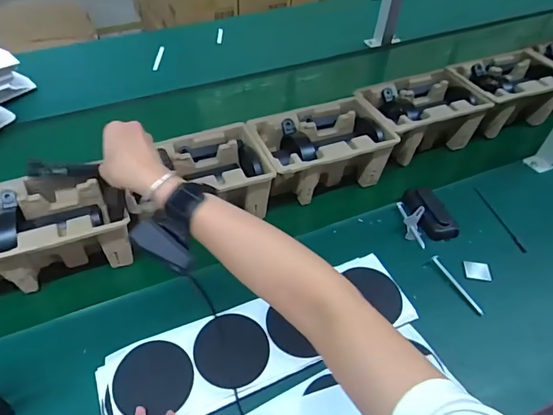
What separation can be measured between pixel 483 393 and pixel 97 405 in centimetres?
48.0

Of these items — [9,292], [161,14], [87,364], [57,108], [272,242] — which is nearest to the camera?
[272,242]

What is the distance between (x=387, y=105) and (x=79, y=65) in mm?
774

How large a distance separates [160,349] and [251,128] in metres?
0.380

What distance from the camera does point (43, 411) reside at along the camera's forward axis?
0.467m

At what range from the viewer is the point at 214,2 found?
1737 mm

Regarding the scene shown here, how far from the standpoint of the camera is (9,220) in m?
0.526

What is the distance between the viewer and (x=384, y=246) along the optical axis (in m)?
0.664

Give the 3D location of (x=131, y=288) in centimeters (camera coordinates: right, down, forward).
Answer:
(-22.9, 12.7, 62.7)

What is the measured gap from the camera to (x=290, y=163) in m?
0.648

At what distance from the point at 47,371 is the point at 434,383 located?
0.462 meters

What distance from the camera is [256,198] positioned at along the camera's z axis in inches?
25.68

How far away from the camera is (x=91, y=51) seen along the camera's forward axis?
1059 millimetres

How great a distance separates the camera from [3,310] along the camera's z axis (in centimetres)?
57.7

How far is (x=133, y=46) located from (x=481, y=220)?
3.138 ft

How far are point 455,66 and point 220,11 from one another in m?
1.212

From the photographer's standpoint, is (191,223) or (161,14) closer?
(191,223)

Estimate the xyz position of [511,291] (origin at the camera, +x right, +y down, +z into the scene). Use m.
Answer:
(0.380, 0.135, 0.681)

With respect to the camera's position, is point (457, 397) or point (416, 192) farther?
point (416, 192)

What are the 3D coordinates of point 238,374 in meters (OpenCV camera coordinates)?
(-0.047, 0.206, 0.500)

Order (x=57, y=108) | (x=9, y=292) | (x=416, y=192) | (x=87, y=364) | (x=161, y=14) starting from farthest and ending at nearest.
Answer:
(x=161, y=14)
(x=57, y=108)
(x=416, y=192)
(x=9, y=292)
(x=87, y=364)

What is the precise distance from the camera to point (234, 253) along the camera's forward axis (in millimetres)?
388

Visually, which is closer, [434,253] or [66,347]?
[66,347]
